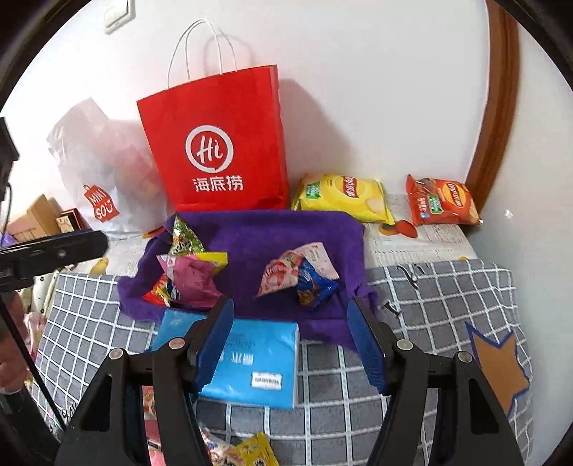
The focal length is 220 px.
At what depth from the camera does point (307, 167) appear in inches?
17.47

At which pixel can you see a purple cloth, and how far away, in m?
(272,233), 0.377 m

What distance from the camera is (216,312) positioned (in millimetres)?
95

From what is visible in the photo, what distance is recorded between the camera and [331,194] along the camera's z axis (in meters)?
0.390

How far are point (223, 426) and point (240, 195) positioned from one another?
343 millimetres

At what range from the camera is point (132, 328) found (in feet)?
0.826

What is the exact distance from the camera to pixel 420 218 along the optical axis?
0.382 m

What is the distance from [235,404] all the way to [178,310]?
0.124 metres

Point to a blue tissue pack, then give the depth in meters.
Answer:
[251,362], 0.178 meters

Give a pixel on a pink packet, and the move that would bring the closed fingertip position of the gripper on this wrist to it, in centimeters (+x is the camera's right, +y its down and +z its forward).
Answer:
(193,278), offset (-11.7, 0.4, 11.5)

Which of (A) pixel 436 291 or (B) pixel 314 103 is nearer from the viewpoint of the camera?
(A) pixel 436 291

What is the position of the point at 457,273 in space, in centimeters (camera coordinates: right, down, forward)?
(27.7, 4.9, 29.0)

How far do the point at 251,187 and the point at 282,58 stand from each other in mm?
244

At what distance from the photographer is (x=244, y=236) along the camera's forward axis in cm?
37.9

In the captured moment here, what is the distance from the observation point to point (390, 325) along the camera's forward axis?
248 mm

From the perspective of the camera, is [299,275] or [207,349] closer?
[207,349]

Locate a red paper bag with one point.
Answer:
(222, 143)

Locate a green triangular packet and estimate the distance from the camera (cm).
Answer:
(181, 237), 33.0 cm

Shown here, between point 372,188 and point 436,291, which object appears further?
point 372,188

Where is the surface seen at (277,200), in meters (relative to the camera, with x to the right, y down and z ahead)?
(-0.023, -0.074, 0.372)

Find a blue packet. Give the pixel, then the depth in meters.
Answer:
[315,285], 0.275 meters

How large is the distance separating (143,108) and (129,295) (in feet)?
0.961

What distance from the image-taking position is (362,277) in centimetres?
26.3
